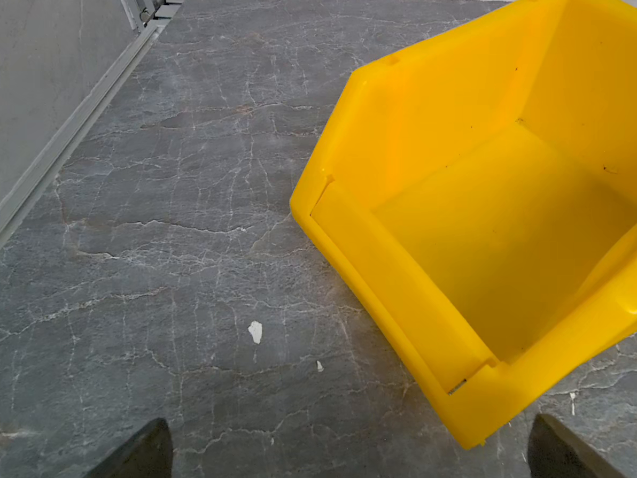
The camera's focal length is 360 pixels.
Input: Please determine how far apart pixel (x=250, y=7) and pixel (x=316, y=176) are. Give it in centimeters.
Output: 28.1 cm
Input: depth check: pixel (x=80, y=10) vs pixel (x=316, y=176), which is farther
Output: Pixel (x=80, y=10)
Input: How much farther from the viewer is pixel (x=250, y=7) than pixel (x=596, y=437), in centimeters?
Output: 22.7 cm
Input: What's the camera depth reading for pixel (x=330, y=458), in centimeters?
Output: 13.7 cm
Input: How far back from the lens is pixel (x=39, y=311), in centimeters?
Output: 18.6 cm
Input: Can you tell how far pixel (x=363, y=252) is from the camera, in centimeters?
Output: 14.0 cm
